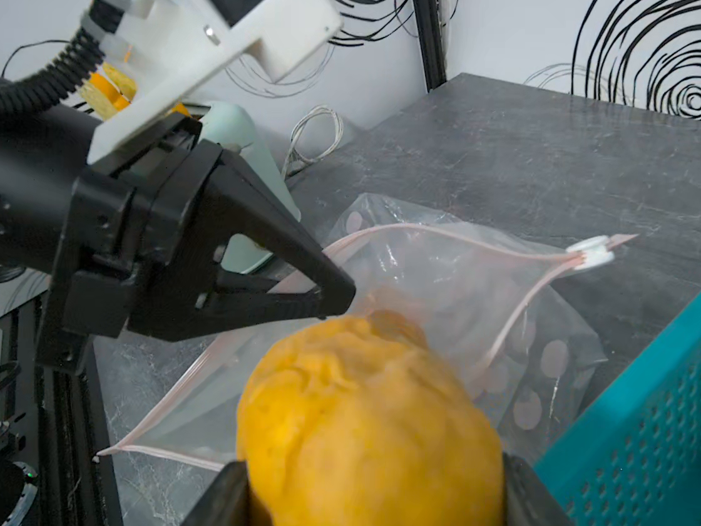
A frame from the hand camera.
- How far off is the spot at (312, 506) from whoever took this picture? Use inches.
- 2.9 inches
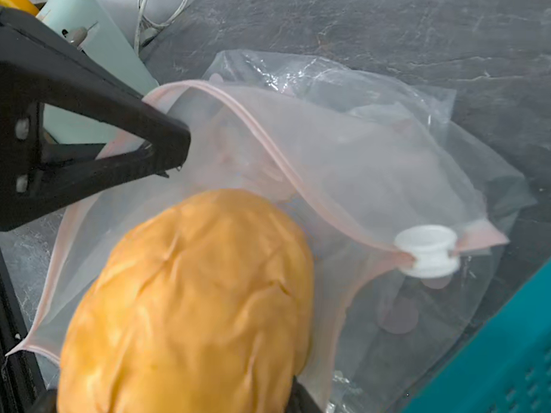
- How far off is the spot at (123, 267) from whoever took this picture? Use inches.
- 2.9 inches
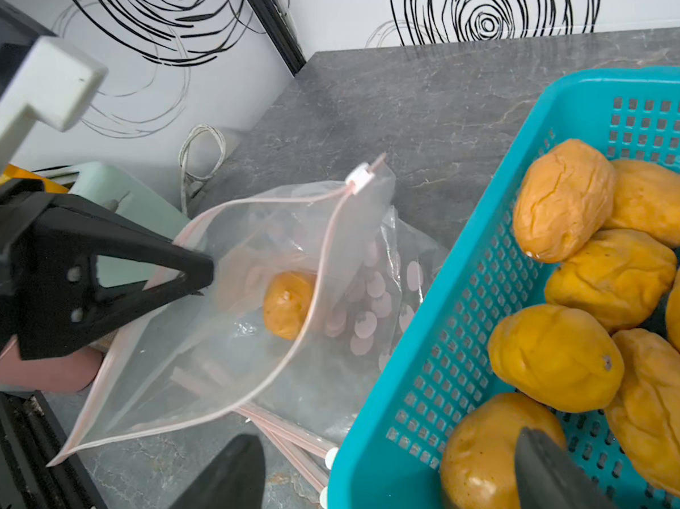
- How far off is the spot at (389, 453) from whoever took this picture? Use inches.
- 9.0 inches
